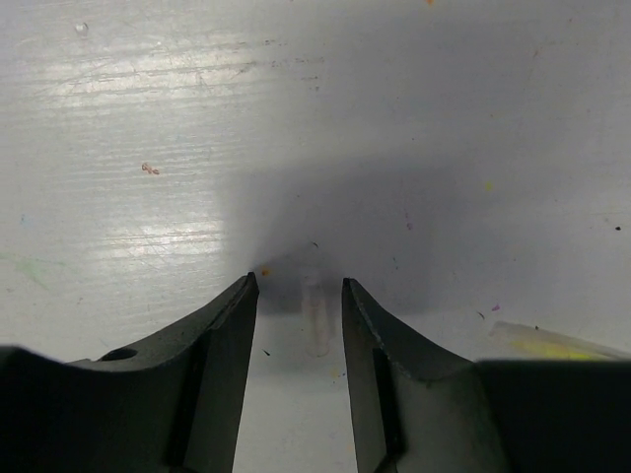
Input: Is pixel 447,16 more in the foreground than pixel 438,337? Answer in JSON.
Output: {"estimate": true}
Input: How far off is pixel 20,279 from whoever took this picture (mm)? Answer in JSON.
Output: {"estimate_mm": 148}
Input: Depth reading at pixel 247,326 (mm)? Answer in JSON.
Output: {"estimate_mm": 131}
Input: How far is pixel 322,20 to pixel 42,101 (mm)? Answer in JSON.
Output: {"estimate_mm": 94}
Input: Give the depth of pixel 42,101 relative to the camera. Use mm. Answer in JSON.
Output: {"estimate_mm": 125}
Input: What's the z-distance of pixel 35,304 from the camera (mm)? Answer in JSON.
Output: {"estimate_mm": 152}
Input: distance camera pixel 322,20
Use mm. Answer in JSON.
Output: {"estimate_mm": 119}
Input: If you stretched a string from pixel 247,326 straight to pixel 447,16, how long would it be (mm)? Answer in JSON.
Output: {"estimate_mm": 119}
